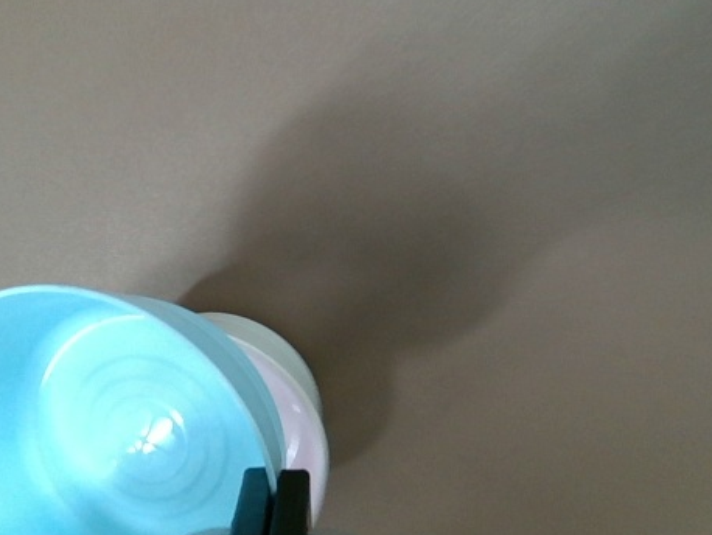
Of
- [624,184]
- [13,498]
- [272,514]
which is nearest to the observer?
[272,514]

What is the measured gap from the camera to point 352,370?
0.281 m

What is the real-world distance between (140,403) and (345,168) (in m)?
0.127

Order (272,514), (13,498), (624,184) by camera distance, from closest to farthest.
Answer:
(272,514)
(13,498)
(624,184)

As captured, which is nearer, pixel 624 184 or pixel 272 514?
pixel 272 514

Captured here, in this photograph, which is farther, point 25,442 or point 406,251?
point 406,251

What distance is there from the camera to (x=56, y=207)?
26.8 centimetres

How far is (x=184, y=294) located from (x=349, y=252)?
0.079 metres

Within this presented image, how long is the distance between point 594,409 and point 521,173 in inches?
4.42

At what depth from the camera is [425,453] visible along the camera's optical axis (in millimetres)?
290

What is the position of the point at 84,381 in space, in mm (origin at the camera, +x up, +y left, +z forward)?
(-37, 88, 188)

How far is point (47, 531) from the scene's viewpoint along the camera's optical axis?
7.06 inches

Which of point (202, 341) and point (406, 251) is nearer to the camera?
point (202, 341)

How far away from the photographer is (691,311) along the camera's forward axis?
0.847ft

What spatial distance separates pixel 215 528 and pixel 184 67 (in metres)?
0.181

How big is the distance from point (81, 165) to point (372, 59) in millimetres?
136

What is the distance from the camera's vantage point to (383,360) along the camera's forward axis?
0.915 feet

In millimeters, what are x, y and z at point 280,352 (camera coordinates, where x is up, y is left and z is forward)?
(-37, 33, 259)

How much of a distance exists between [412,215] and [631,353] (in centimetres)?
11.2

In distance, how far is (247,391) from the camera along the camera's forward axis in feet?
0.508

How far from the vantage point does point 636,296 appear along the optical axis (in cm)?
25.9

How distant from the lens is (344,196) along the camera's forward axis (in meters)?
0.260

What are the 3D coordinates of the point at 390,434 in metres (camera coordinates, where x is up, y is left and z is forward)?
(-0.081, -0.017, 0.289)
